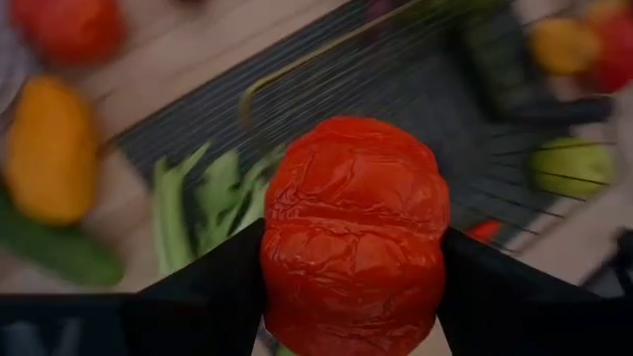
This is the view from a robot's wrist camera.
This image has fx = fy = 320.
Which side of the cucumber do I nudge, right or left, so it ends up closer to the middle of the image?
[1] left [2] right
1
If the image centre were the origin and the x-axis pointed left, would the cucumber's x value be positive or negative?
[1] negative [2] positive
2
